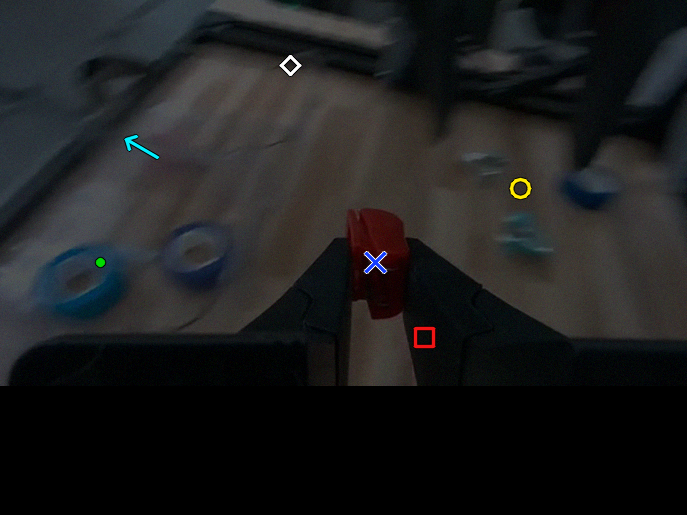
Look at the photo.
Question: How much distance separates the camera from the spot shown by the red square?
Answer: 7.7 centimetres.

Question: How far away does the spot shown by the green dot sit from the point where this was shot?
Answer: 33.4 centimetres.

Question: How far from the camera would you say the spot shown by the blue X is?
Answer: 9.5 centimetres.

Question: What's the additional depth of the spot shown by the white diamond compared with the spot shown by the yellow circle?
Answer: 13.0 centimetres.

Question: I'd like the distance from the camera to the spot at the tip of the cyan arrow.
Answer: 47.4 centimetres.

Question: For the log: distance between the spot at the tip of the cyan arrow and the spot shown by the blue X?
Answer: 48.0 centimetres.

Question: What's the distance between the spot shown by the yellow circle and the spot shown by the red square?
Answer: 47.8 centimetres.

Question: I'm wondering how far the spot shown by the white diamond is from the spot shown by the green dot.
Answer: 42.5 centimetres.

